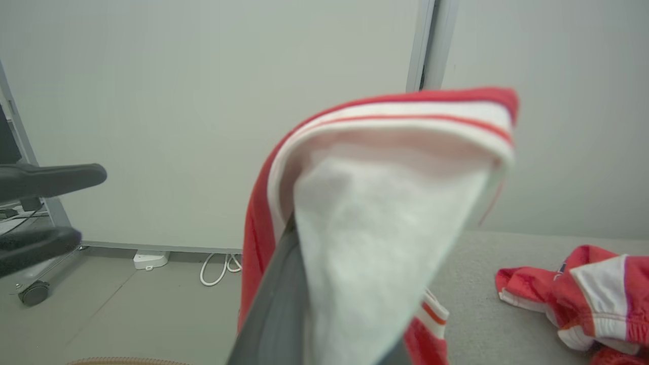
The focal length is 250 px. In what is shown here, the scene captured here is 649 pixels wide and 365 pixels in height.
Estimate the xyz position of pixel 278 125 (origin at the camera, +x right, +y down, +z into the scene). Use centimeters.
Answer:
(-10.4, -12.9, 58.0)

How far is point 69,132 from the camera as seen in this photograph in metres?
0.590

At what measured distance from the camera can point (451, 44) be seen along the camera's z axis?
1.662 feet

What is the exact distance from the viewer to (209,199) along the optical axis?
2.187 ft

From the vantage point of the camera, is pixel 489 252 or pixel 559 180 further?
pixel 559 180

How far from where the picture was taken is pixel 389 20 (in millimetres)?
490

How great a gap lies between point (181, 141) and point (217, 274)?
409 mm

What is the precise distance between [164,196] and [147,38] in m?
0.382

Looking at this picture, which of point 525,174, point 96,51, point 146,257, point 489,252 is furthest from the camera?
point 146,257

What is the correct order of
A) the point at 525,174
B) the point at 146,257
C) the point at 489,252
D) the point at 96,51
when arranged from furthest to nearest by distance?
the point at 146,257
the point at 525,174
the point at 96,51
the point at 489,252

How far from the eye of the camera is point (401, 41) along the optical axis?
506mm

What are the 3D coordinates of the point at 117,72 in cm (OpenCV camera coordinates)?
(-45.6, -24.1, 53.3)

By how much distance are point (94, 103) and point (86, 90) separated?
31 millimetres

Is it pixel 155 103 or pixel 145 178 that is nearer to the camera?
pixel 155 103

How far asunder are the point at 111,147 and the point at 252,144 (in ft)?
1.188

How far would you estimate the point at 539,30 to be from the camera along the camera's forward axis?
1.603ft

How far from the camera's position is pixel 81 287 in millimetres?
670

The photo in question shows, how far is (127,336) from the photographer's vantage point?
21.96 inches

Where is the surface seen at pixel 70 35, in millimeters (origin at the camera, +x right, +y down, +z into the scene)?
(-547, -315, 501)

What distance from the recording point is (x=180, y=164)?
24.55 inches

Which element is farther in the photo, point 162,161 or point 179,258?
point 179,258

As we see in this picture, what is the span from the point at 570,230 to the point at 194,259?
3.802 feet

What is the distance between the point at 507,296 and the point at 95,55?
0.846 metres
